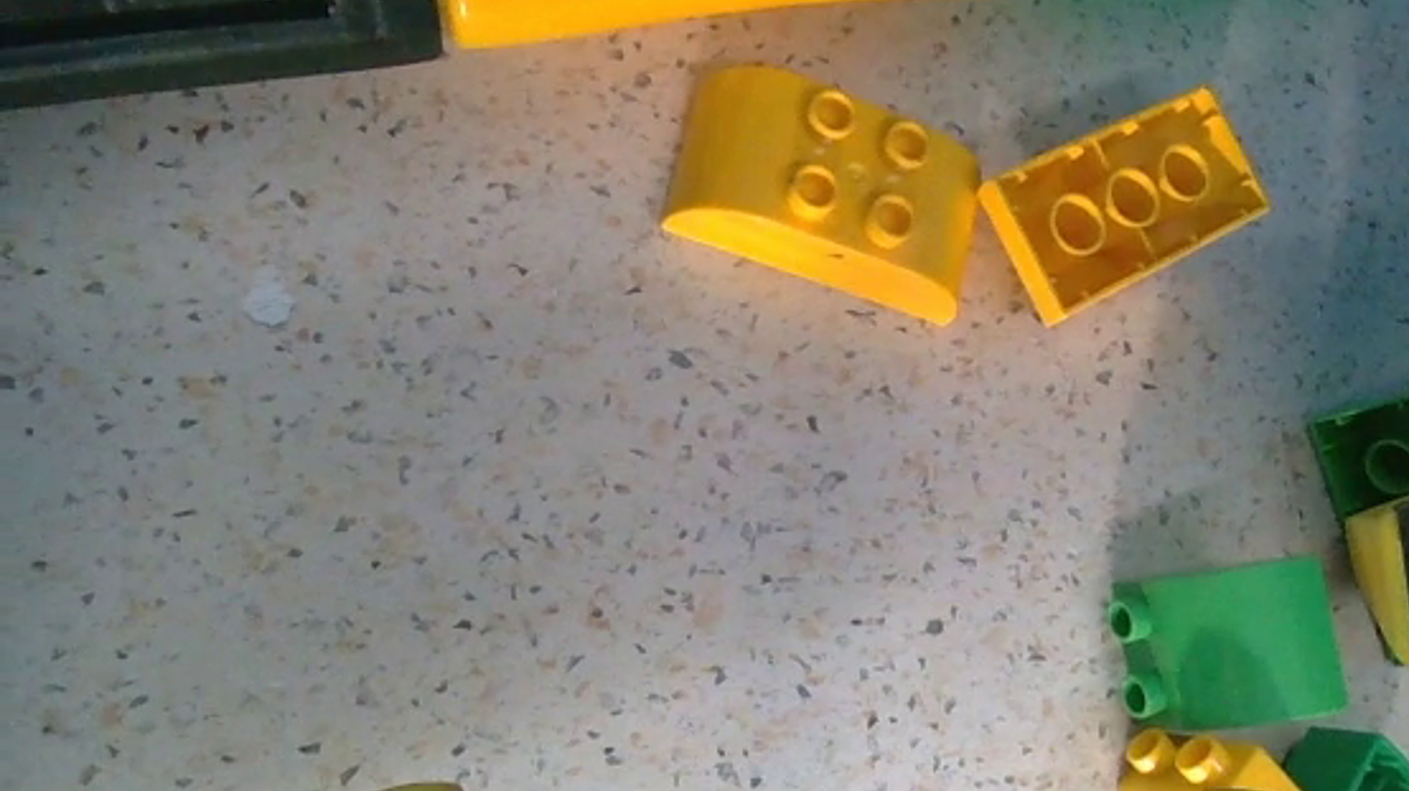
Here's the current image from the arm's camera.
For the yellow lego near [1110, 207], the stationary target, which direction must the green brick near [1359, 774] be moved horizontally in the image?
left
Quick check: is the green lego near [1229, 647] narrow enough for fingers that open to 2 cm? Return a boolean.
false
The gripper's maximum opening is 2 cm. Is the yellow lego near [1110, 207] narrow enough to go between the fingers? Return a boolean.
false
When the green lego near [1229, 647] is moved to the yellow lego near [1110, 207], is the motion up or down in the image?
up
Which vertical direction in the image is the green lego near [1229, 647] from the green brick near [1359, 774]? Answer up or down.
up
